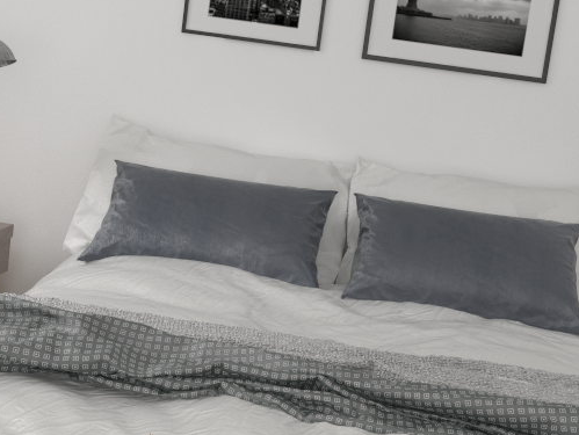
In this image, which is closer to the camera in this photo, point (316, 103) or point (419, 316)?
point (419, 316)

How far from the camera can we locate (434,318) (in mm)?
3354

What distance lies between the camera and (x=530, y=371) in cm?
269

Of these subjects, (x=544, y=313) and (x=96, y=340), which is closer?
(x=96, y=340)

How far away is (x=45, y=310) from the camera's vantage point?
2496mm

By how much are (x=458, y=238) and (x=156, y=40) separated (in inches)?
57.4

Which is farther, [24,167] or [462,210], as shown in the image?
[24,167]

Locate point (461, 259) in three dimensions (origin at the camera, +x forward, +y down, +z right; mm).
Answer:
(3435, 140, 577)

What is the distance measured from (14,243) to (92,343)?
6.61 ft

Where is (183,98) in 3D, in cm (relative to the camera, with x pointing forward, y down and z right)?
(409, -47, -42)

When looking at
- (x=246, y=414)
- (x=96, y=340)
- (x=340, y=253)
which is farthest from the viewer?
(x=340, y=253)

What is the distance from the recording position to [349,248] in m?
3.75

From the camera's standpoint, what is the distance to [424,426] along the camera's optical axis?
226 cm

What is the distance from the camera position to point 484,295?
3.39m

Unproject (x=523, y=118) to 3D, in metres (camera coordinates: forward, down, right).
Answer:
(4.00, -0.38, 0.91)

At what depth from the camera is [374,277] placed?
3414 millimetres

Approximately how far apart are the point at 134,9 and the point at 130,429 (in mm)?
2350

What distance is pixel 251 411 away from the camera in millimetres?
2212

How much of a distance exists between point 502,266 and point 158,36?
5.37 feet

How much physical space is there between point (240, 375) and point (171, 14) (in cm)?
209

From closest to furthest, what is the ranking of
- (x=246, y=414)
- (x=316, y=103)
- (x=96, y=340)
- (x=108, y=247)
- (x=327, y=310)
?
(x=246, y=414) < (x=96, y=340) < (x=327, y=310) < (x=108, y=247) < (x=316, y=103)

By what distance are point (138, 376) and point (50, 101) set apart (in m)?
2.11

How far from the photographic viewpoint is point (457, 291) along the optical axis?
340 centimetres
